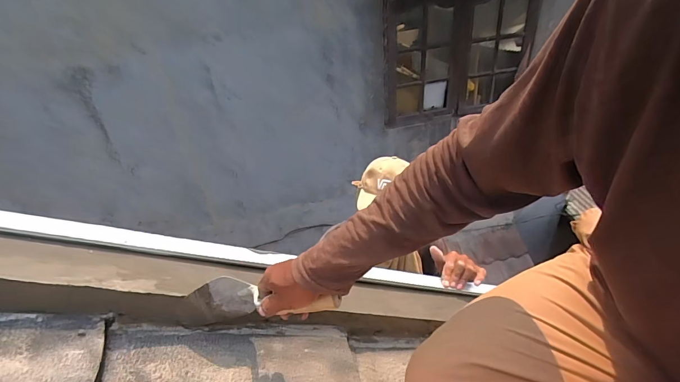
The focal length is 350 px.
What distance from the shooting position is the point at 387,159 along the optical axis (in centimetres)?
103.4

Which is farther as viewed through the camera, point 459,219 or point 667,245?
point 459,219

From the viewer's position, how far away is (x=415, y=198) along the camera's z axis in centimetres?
39.1

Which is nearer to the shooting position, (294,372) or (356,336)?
(294,372)

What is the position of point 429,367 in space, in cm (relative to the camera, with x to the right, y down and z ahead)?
(10.8, 21.4, 42.3)

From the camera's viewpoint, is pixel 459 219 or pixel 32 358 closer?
pixel 459 219

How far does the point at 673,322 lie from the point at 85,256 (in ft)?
2.260

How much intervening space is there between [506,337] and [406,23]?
2579 millimetres

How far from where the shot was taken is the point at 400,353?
2.226 feet

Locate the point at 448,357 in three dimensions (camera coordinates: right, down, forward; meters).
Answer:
(0.129, 0.197, 0.414)

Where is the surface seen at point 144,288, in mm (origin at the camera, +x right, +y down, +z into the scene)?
(-293, 146, 520)

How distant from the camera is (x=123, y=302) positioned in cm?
51.5

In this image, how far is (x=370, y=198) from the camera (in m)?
1.016

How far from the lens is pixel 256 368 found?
54.6 cm

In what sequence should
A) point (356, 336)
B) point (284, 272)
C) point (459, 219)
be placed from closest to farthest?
1. point (459, 219)
2. point (284, 272)
3. point (356, 336)

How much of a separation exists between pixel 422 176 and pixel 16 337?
56.3 centimetres

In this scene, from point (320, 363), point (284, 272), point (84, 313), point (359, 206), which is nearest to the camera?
point (284, 272)

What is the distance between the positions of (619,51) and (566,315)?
0.322 m

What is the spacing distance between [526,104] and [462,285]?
0.604 metres

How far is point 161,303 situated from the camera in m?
0.533

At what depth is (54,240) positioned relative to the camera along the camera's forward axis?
529 millimetres

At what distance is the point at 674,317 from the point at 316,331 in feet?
1.633

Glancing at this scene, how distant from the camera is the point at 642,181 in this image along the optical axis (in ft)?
0.674
